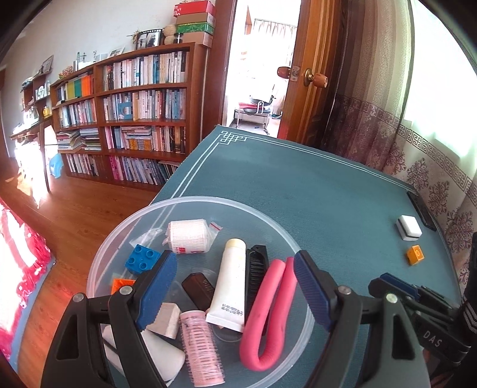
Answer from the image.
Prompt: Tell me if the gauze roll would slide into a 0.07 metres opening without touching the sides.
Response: yes

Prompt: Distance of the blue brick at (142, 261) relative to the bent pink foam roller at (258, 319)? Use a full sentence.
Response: The bent pink foam roller and the blue brick are 0.126 metres apart.

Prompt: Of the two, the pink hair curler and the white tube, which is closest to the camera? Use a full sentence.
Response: Of the white tube and the pink hair curler, the one nearer the lens is the pink hair curler.

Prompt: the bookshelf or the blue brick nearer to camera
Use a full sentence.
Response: Between the bookshelf and the blue brick, the lens is nearest to the blue brick.

